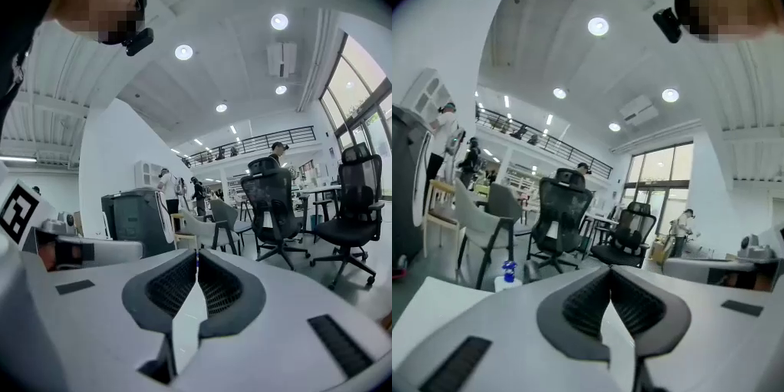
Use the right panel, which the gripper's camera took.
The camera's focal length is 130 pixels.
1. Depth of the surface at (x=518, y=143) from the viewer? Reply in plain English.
Along the camera's viewing axis, the surface at (x=518, y=143) is 499 centimetres out.
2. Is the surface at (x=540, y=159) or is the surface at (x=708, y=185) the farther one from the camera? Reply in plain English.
Of the two, the surface at (x=540, y=159) and the surface at (x=708, y=185), the farther is the surface at (x=540, y=159).
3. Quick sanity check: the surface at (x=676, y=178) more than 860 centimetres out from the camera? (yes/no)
no
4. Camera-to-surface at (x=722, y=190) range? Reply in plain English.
The surface at (x=722, y=190) sits 212 centimetres from the camera.
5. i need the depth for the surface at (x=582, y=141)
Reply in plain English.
Along the camera's viewing axis, the surface at (x=582, y=141) is 636 centimetres out.
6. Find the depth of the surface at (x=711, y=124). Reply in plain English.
The distance from the camera to the surface at (x=711, y=124) is 106 centimetres.
